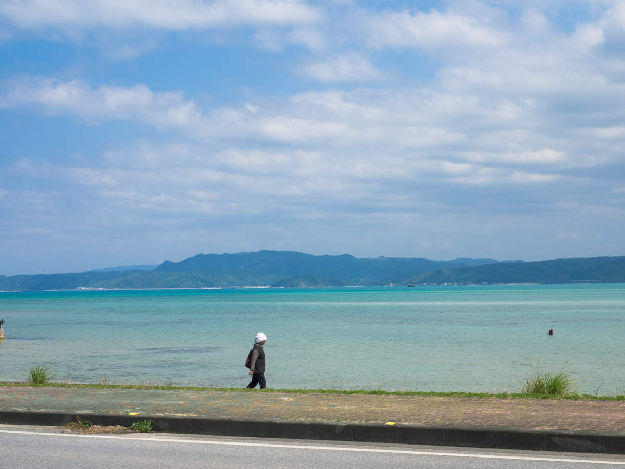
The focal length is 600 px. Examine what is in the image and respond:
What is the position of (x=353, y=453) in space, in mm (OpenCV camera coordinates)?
(535, 2825, 7703)

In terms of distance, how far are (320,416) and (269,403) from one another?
1521mm

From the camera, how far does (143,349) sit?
33.1 metres

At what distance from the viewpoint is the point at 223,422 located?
894 cm

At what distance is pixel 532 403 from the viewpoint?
10.2 m

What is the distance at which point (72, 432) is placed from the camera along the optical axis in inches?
353

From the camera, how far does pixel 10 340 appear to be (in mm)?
40250

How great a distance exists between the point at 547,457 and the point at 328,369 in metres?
16.7

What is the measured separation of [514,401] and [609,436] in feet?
9.41

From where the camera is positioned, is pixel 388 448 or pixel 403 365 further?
pixel 403 365

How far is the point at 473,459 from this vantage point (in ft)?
23.9

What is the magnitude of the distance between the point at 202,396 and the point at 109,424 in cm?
216

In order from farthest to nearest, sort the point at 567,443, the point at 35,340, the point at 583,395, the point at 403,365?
the point at 35,340, the point at 403,365, the point at 583,395, the point at 567,443

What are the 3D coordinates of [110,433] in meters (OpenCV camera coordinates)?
(-3.00, 2.97, 8.87)

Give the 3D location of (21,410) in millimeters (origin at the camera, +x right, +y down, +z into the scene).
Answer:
(-4751, 2874, 9711)

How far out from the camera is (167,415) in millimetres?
9188

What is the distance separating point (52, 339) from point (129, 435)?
3469 centimetres

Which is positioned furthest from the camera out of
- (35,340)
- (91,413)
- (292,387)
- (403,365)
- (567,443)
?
(35,340)

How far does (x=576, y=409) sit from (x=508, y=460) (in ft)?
9.72

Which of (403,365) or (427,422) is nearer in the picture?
(427,422)

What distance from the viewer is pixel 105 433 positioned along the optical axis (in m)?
8.88

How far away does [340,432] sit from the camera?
8.48 m

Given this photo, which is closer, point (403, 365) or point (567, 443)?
point (567, 443)
